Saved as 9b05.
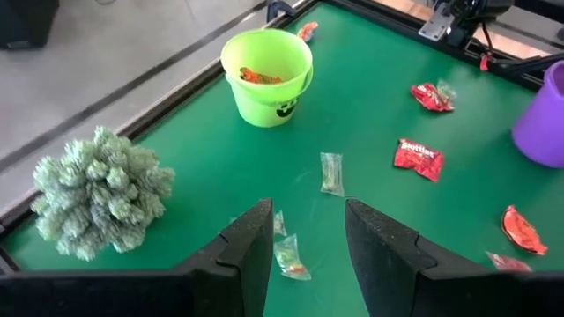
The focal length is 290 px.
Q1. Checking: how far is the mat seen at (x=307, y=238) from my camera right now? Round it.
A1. about 42 cm

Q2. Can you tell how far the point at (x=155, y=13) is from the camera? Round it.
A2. about 217 cm

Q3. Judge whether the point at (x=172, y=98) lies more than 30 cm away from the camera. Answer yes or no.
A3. yes

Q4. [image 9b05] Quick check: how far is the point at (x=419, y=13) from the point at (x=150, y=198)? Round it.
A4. about 81 cm

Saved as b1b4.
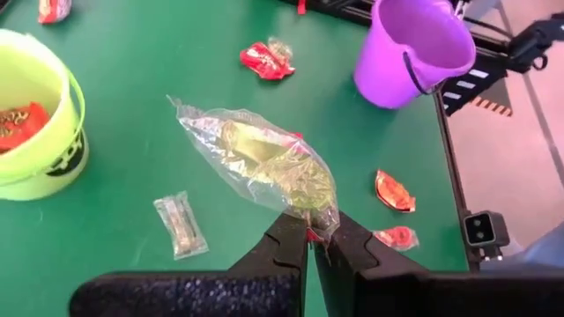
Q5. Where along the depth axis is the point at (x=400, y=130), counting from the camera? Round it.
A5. about 50 cm

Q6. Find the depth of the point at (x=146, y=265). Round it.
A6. about 31 cm

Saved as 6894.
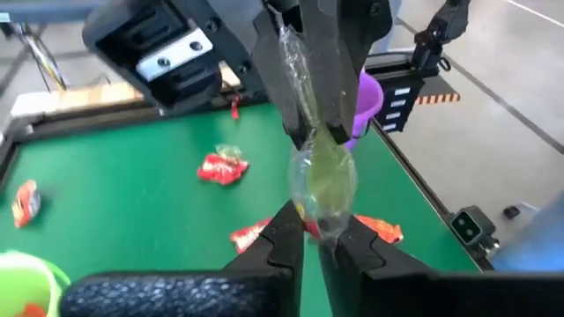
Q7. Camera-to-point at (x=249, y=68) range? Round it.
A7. about 14 cm

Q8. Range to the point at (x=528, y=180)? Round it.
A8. about 159 cm

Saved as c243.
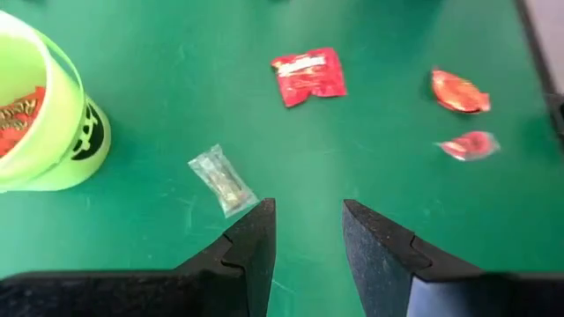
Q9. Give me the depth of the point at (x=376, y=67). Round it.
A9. about 36 cm

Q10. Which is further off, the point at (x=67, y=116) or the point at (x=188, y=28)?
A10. the point at (x=188, y=28)

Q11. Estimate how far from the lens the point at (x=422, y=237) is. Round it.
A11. about 31 cm

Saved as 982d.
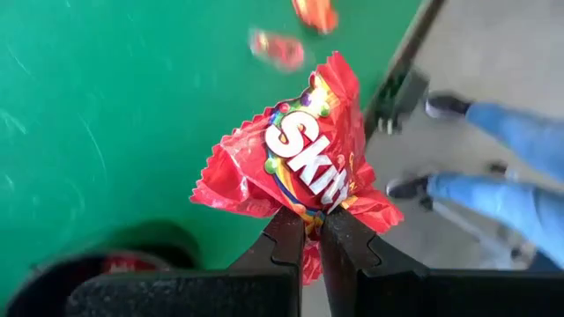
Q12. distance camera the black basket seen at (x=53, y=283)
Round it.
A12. about 23 cm

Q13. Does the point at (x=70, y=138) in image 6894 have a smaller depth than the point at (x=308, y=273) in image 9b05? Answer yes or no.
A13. no

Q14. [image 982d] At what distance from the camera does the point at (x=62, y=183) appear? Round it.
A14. about 30 cm

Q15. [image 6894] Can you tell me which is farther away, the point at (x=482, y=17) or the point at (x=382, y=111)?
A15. the point at (x=482, y=17)

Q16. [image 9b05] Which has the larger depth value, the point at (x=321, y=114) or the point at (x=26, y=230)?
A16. the point at (x=321, y=114)

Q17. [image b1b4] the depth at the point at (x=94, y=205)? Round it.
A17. about 32 cm

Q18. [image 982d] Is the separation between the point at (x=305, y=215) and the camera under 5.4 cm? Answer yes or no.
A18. no

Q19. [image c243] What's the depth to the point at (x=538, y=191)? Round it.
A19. about 33 cm

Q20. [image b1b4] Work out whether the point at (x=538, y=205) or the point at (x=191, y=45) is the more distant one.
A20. the point at (x=538, y=205)

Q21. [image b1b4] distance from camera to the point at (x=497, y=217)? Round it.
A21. about 40 cm

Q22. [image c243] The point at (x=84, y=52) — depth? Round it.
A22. about 35 cm

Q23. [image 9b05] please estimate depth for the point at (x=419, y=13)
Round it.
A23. about 76 cm

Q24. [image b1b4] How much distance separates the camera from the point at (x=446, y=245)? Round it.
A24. about 42 cm

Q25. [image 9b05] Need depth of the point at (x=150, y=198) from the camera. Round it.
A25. about 34 cm

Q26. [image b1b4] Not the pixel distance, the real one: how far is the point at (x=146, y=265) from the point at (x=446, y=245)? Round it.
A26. about 41 cm

